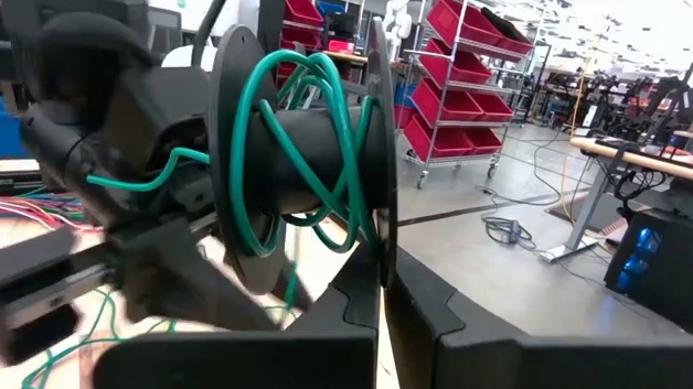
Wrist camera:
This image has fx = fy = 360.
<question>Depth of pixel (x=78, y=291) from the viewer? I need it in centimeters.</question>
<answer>15.6 centimeters.</answer>
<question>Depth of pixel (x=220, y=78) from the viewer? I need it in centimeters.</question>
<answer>9.4 centimeters.</answer>
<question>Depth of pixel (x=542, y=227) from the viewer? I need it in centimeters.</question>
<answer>272.8 centimeters.</answer>
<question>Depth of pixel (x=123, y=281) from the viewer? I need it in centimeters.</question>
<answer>16.7 centimeters.</answer>
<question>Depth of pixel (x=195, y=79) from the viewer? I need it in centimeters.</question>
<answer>18.2 centimeters.</answer>
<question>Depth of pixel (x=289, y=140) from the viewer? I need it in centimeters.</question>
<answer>10.9 centimeters.</answer>
